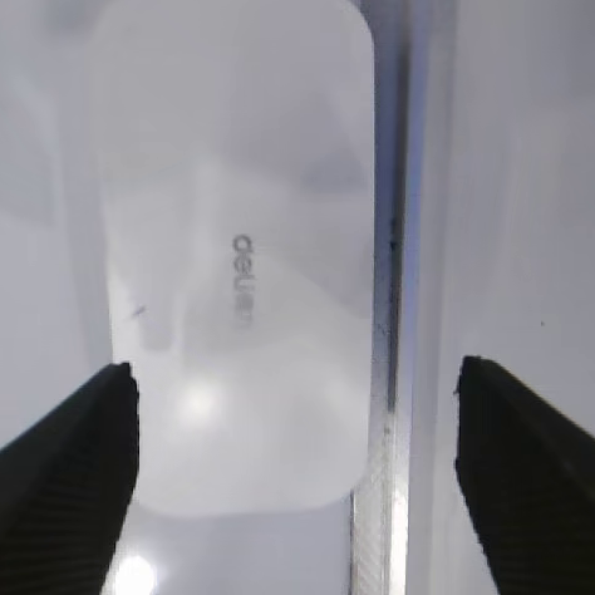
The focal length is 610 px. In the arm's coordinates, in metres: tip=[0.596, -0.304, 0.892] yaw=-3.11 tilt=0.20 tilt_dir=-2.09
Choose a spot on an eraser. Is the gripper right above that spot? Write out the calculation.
Eraser: at (232, 268)
Where the gripper would land: (282, 345)
Error right in the picture ~ -0.011 m
Error up in the picture ~ 0.019 m
Picture right, in the arm's axes = (cos(yaw), sin(yaw)) = (cos(-3.11), sin(-3.11)) = (-1.000, -0.032)
Picture up, in the arm's axes = (-sin(yaw), cos(yaw)) = (0.032, -1.000)
Move = error right * picture right + error up * picture up = -0.011 * (-1.000, -0.032) + 0.019 * (0.032, -1.000) = (0.012, -0.019) m
Goal = tip + move = (0.596, -0.304) + (0.012, -0.019) = (0.608, -0.323) m
Distance to move = sqrt(0.012**2 + (-0.019)**2) = 0.022 m
Lined up (within 0.02 m)? 0.022 >= 0.02, so no
